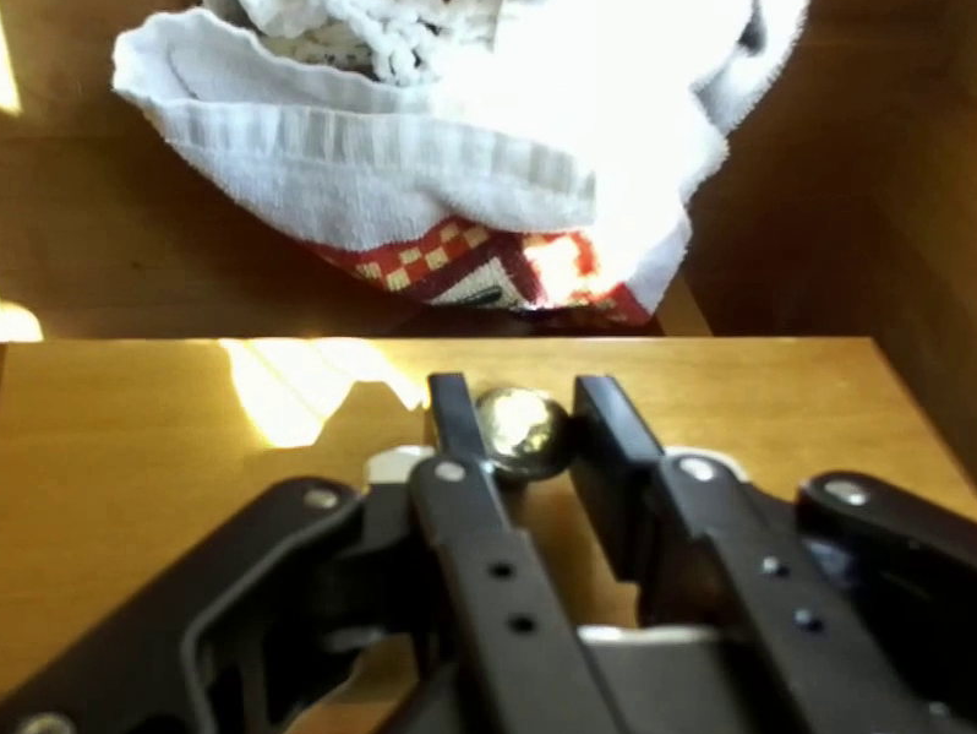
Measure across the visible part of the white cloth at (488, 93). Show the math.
Physical size ≈ 20.3 cm
Opposite edges: (119, 93), (762, 93)
Apparent size = 762 - 119 = 643 px
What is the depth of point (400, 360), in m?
0.202
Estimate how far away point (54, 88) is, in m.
0.321
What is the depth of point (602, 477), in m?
0.150
